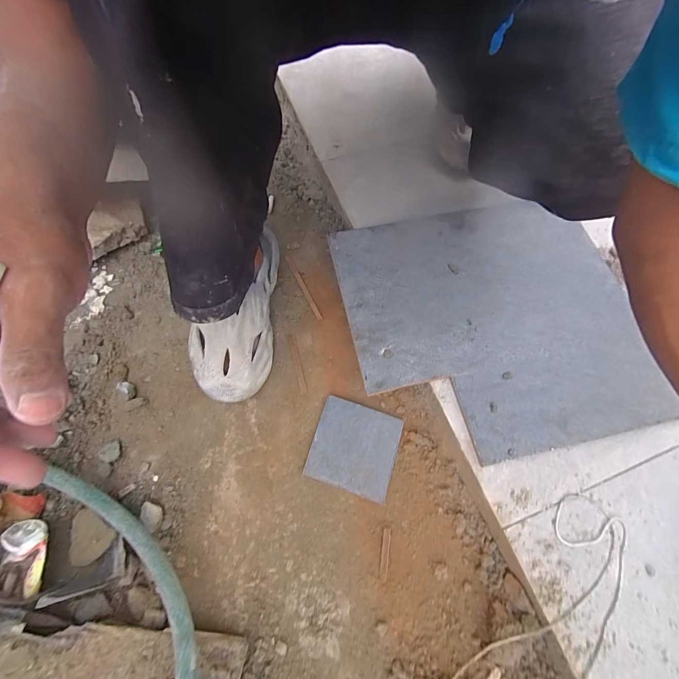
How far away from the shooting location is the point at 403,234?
502mm

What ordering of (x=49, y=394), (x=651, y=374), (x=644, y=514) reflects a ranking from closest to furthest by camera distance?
(x=49, y=394)
(x=644, y=514)
(x=651, y=374)

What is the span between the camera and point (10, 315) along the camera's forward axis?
0.14m

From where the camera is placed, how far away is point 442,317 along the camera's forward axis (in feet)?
1.48

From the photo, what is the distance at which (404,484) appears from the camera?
0.43 m

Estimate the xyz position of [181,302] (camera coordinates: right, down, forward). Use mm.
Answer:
(-149, -35, 305)

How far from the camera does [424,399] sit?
1.471 ft

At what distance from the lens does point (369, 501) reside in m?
0.42

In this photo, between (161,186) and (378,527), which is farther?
(378,527)

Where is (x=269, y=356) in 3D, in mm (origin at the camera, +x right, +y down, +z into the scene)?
(-102, 25, 477)

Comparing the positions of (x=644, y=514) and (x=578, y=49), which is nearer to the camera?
(x=578, y=49)

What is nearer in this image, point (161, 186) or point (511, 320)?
point (161, 186)

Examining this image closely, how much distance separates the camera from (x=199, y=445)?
1.424 feet

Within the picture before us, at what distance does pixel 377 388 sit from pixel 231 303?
0.20 m

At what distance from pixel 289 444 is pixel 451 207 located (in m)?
0.44

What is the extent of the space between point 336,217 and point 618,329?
45.3 centimetres

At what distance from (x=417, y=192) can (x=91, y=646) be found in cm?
69.9

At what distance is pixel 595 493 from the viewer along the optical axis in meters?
0.38

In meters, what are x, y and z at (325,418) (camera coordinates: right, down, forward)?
(-0.019, 0.108, 0.444)

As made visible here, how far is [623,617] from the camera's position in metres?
0.33

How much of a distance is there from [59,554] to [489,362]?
55.8 cm

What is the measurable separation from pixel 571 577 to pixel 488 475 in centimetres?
12.1

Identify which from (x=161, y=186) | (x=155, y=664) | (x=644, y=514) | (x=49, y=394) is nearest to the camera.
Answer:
(x=49, y=394)
